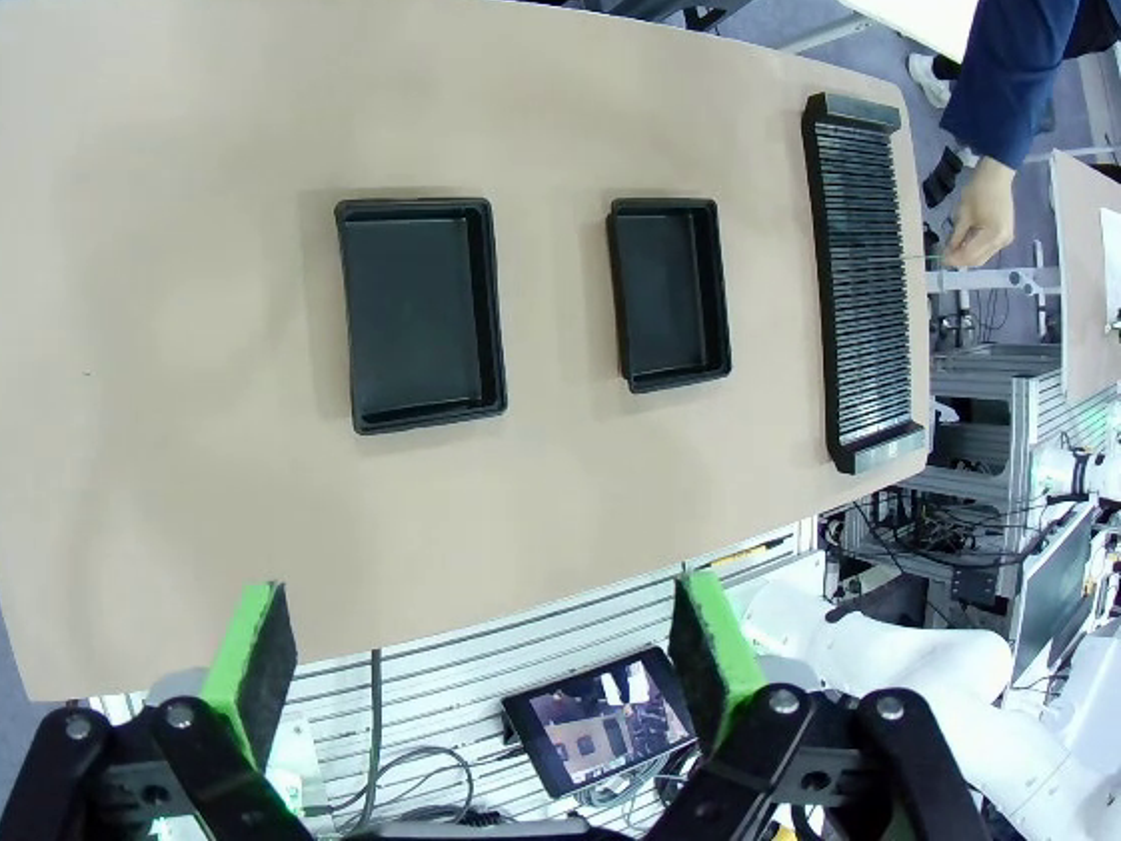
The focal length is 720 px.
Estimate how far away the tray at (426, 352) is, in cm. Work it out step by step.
Physical size ≈ 18.8 cm
Edges: (412, 201), (430, 424)
Apparent size = √((430 − 412)² + (424 − 201)²) = 224 px
Distance = focal length × physical size / apparent size = 720 × 18.8 / 224 = 60.4 cm
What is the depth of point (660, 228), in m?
0.728
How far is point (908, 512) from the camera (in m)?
2.069
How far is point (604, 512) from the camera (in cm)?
71.7
